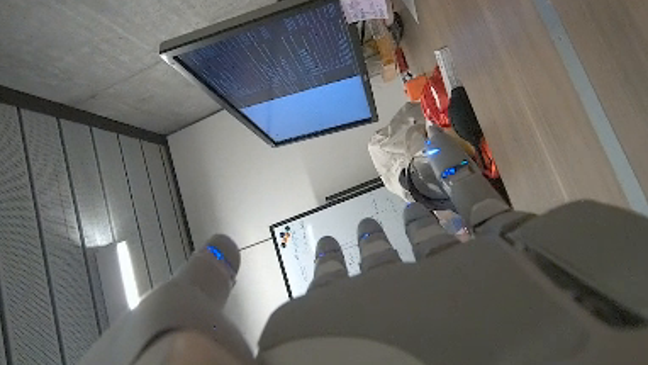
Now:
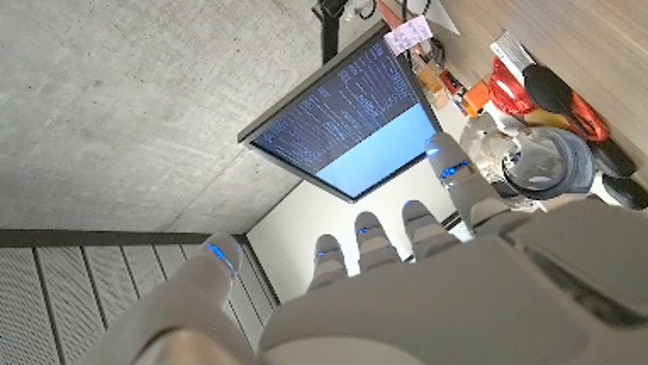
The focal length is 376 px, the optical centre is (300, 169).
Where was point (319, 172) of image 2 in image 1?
[245, 108]
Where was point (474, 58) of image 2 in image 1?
[423, 50]
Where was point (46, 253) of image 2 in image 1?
out of view
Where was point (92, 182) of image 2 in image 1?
out of view
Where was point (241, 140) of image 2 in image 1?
[165, 50]
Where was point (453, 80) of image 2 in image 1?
[404, 60]
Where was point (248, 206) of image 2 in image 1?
[175, 109]
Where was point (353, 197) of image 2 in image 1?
[275, 142]
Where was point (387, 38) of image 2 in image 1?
[343, 2]
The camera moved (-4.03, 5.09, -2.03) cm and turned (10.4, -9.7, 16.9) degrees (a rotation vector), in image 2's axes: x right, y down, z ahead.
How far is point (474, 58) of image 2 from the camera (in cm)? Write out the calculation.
Same point in image 1: (423, 50)
Lens distortion: small, but non-square pixels can throw off triangulation
Depth: about 92.8 cm
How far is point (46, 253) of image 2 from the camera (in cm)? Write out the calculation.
Same point in image 1: out of view, so can't triangulate
Depth: about 152.6 cm
